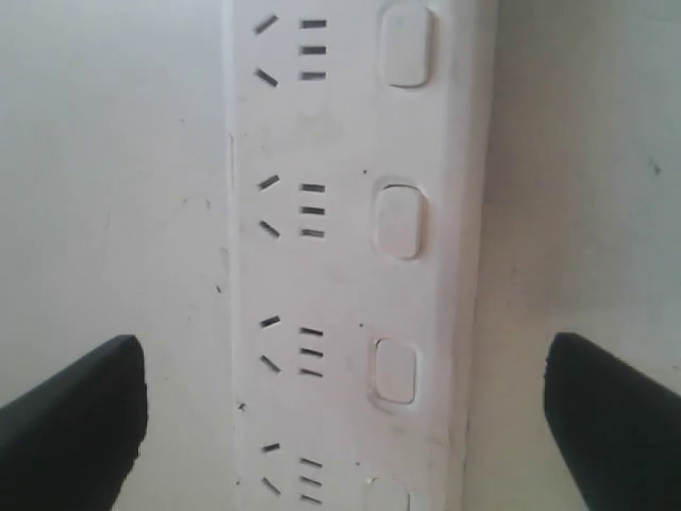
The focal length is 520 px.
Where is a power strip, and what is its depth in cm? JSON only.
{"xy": [358, 100], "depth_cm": 12.5}
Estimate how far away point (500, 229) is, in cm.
14.4
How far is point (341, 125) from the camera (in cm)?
12.8
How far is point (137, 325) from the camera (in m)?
0.21
